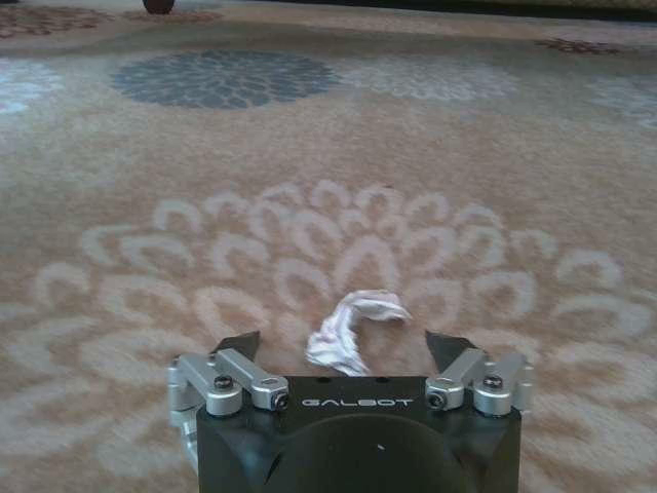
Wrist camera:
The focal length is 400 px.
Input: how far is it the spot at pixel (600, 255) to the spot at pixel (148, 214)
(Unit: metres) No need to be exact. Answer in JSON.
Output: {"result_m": 0.35}
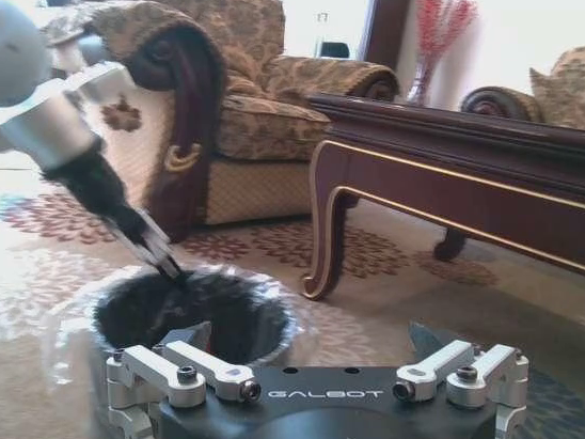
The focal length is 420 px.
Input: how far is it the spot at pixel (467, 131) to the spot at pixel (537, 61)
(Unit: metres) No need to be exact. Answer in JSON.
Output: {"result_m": 2.29}
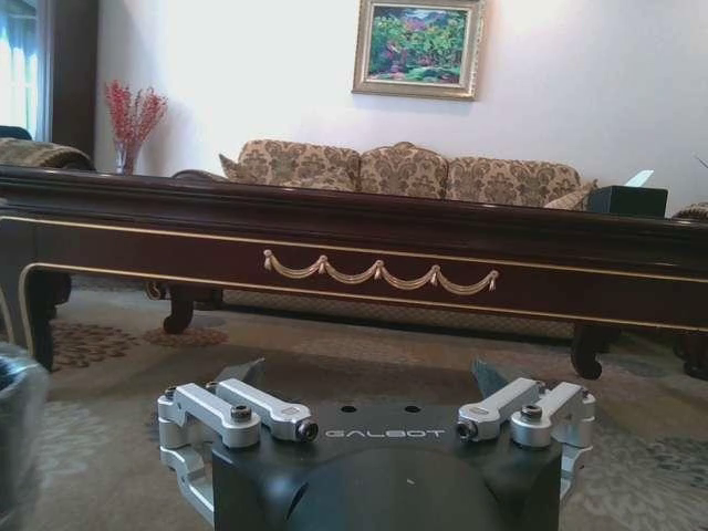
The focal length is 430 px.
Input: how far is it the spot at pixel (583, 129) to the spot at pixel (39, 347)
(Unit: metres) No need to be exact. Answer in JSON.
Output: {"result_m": 3.07}
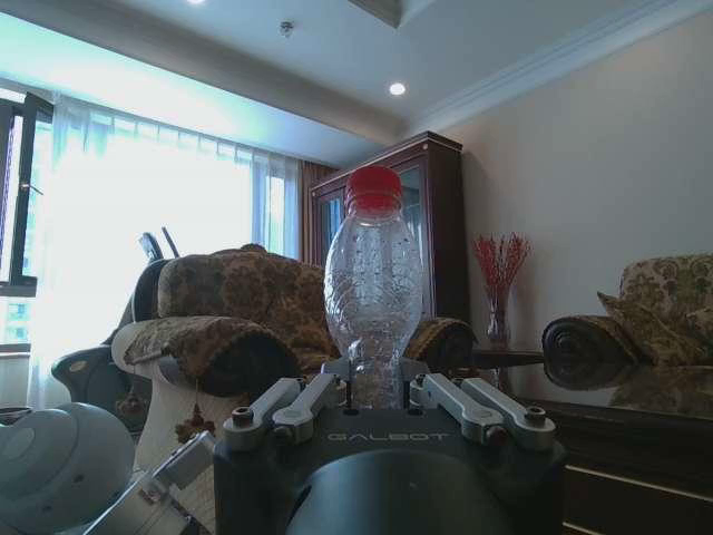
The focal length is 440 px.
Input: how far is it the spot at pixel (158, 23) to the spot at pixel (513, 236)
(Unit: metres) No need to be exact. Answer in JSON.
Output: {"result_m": 2.76}
